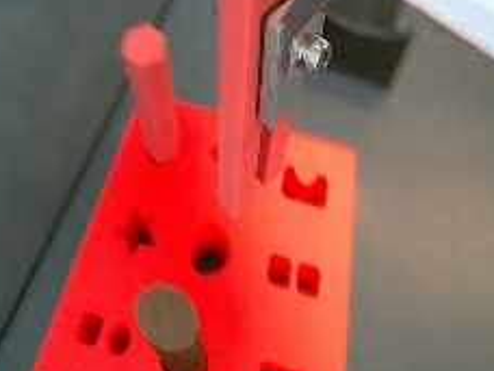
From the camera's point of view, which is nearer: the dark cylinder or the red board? the dark cylinder
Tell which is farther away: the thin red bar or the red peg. the red peg
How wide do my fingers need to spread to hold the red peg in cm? around 3.1 cm
